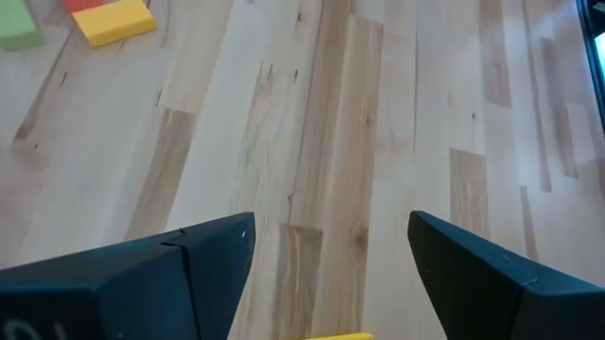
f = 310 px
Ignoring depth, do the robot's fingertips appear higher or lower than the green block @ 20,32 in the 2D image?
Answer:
lower
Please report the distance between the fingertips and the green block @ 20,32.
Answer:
about 32.1 cm
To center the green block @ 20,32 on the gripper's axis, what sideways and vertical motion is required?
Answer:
25.1 cm to the left; 7.9 cm up
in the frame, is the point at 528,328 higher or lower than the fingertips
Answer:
lower
